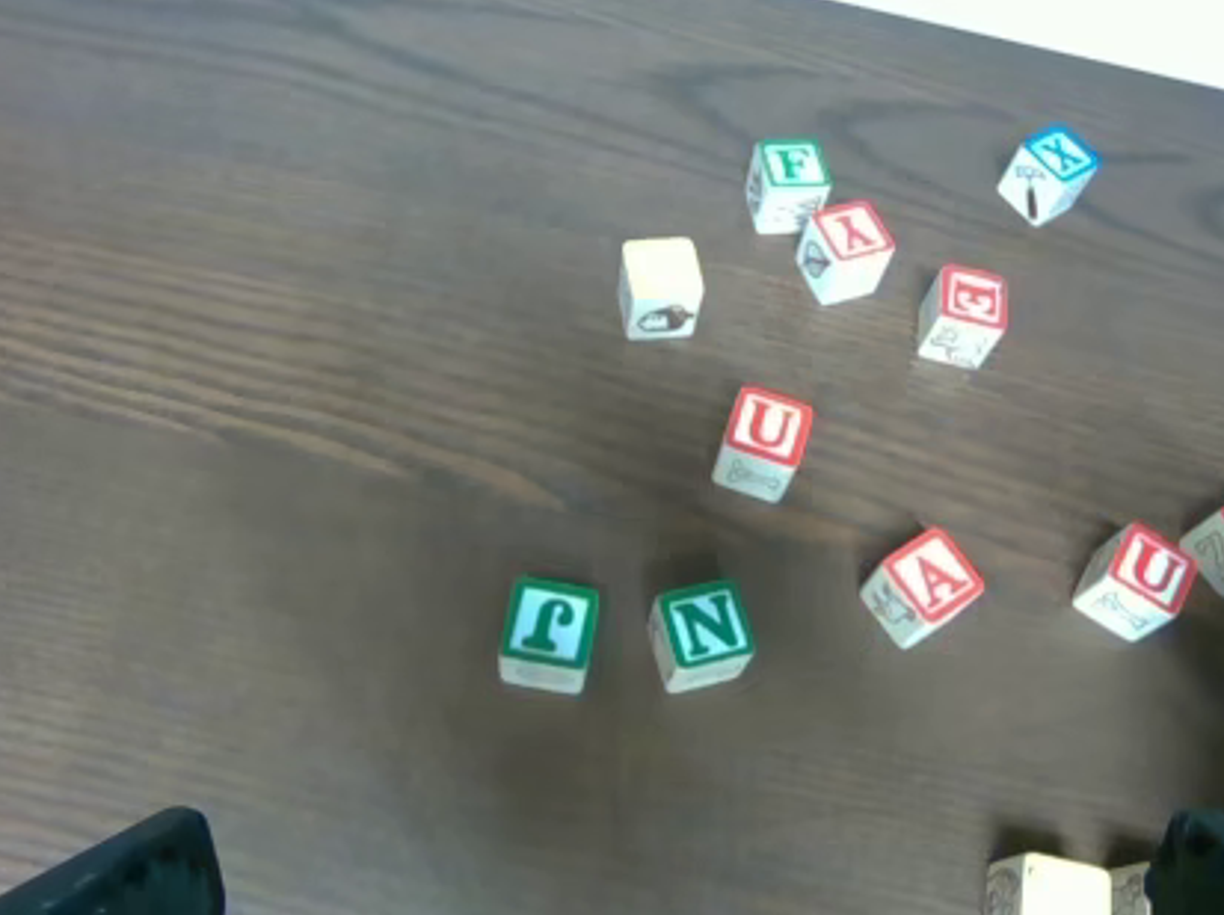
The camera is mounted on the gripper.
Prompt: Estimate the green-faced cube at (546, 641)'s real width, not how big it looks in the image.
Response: About 2.9 cm, judging by the image.

